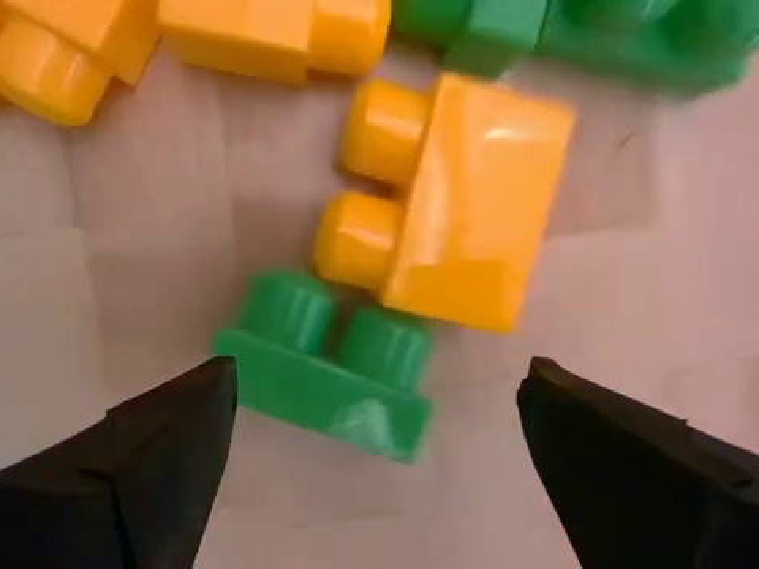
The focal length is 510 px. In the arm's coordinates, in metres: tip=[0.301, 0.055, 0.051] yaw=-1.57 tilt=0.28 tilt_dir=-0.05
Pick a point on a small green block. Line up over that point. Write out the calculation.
Small green block: pixel (329, 364)
Going straight down, the gripper lands at: (366, 338)
Gap right in the picture ≈ -0.010 m
Gap up in the picture ≈ -0.007 m
Picture right, in the arm's axes = (cos(yaw), sin(yaw)) = (cos(-1.57), sin(-1.57)) = (0.001, -1.000)
Picture up, in the arm's axes = (-sin(yaw), cos(yaw)) = (1.000, 0.001)
Move = gap right * picture right + gap up * picture up = -0.010 * (0.001, -1.000) + (-0.007) * (1.000, 0.001) = (-0.007, 0.010) m
Goal = tip + move = (0.301, 0.055) + (-0.007, 0.010) = (0.294, 0.065) m
Distance to move = sqrt((-0.007)^2 + 0.010^2) = 0.012 m
Lined up before the move (within 0.02 m)? 0.012 < 0.02, so yes
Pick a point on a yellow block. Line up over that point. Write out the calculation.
Yellow block: pixel (459, 198)
Going straight down, the gripper lands at: (366, 338)
Gap right in the picture ≈ 0.026 m
Gap up in the picture ≈ 0.040 m
Picture right, in the arm's axes = (cos(yaw), sin(yaw)) = (cos(-1.57), sin(-1.57)) = (0.001, -1.000)
Picture up, in the arm's axes = (-sin(yaw), cos(yaw)) = (1.000, 0.001)
Move = gap right * picture right + gap up * picture up = 0.026 * (0.001, -1.000) + 0.040 * (1.000, 0.001) = (0.040, -0.026) m
Goal = tip + move = (0.301, 0.055) + (0.040, -0.026) = (0.341, 0.029) m
Distance to move = sqrt(0.040^2 + (-0.026)^2) = 0.048 m
Lined up before the move (within 0.02 m)? 0.048 >= 0.02, so no
